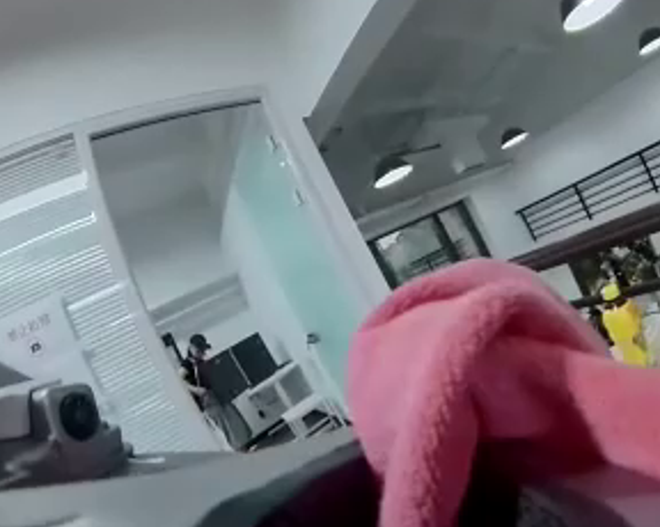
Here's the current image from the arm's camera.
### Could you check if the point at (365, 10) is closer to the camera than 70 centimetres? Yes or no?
no

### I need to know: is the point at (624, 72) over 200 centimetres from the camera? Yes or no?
yes

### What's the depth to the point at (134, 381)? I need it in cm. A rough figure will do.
149 centimetres

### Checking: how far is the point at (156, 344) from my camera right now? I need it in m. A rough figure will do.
1.56 metres

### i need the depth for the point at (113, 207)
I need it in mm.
1804 millimetres

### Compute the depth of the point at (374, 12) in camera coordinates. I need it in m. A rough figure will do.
1.41 metres

